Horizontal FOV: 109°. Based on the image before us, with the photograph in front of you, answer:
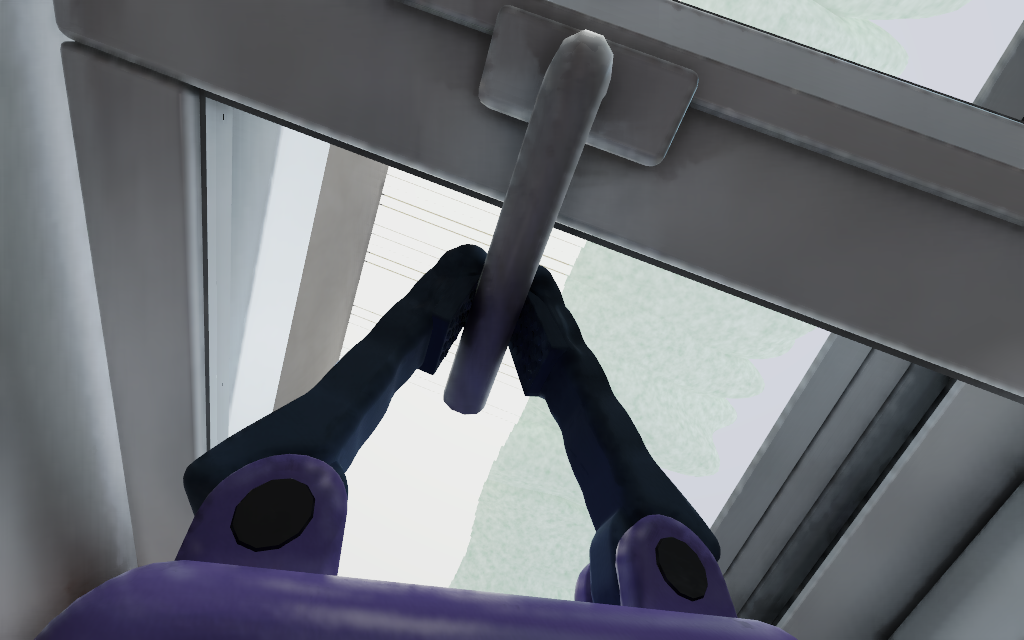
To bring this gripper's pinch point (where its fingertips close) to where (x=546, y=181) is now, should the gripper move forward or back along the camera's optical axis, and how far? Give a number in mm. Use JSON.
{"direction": "back", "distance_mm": 40}

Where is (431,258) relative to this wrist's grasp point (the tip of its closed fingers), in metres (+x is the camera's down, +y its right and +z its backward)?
(-0.516, -0.684, -3.007)

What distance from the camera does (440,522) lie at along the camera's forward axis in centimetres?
372.4

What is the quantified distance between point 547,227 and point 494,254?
0.02 metres

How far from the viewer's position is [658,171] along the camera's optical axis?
0.14 metres

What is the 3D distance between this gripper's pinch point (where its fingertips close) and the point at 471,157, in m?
0.06

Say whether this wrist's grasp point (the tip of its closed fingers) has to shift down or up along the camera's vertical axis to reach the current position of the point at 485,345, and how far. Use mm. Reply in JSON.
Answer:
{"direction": "down", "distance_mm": 20}

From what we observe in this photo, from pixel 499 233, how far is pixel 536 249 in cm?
1.2

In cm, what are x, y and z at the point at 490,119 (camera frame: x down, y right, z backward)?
(-7.8, -0.8, -14.2)

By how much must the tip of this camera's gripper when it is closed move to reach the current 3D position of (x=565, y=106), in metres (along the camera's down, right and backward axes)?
(-0.040, 0.019, 0.047)

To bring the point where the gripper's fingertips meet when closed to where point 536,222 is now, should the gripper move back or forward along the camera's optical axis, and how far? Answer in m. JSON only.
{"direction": "back", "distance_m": 0.035}

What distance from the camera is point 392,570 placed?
393.2cm

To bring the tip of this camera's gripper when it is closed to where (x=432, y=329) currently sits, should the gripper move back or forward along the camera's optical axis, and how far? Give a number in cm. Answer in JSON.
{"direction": "back", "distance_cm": 3.8}

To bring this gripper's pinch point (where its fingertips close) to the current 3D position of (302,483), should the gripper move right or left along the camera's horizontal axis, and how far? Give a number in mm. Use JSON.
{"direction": "left", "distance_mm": 23}

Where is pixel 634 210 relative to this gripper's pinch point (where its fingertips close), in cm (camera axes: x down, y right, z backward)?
(-3.1, 5.5, -1.0)

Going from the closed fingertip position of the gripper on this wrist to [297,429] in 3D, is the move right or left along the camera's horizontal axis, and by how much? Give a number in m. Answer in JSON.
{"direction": "left", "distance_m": 0.029}

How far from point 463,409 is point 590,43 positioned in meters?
0.11

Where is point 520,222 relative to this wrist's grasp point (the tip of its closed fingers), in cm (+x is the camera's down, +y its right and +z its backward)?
(-1.5, 0.9, 3.5)

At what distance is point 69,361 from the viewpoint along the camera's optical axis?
0.23 m

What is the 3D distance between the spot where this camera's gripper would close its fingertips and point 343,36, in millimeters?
113
